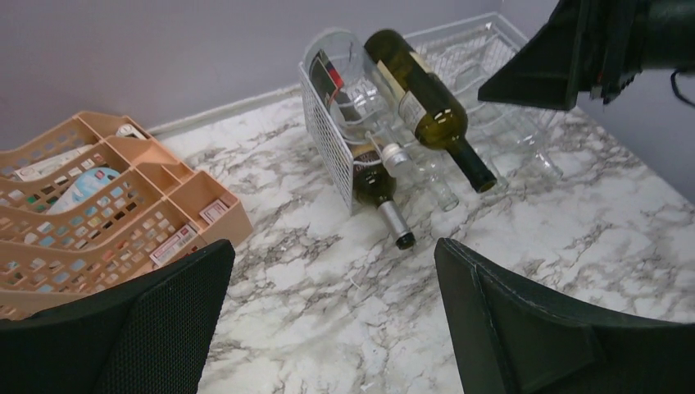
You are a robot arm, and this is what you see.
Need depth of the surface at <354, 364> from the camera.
0.455 metres
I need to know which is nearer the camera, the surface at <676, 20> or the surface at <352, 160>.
the surface at <676, 20>
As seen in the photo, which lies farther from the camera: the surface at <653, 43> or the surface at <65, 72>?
the surface at <65, 72>
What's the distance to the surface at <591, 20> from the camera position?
0.225 metres
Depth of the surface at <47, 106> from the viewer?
0.555 metres
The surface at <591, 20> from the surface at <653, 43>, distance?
0.044 metres
